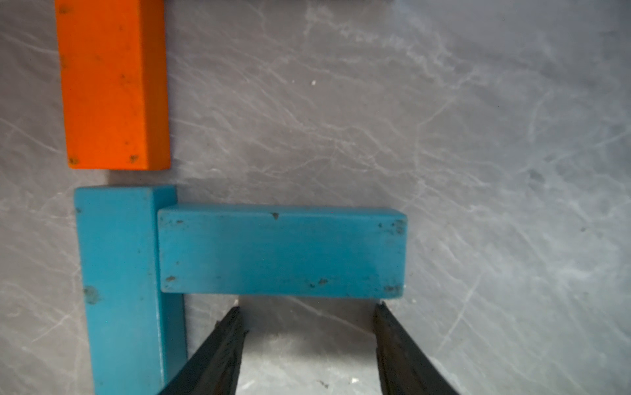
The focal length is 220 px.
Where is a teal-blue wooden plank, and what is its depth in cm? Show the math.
Location: (244, 250)
Endpoints: (160, 247), (405, 254)
Size in pixels = sqrt((405 - 160)^2 + (254 - 247)^2) = 245 px
Real size ≈ 8.9 cm
Distance from the camera = focal length * real size / size in pixels = 220 * 8.9 / 245 = 8.0 cm
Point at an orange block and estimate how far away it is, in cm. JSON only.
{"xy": [110, 33], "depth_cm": 7.4}
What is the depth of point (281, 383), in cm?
10.1
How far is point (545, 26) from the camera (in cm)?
8.5
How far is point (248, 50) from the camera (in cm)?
8.8
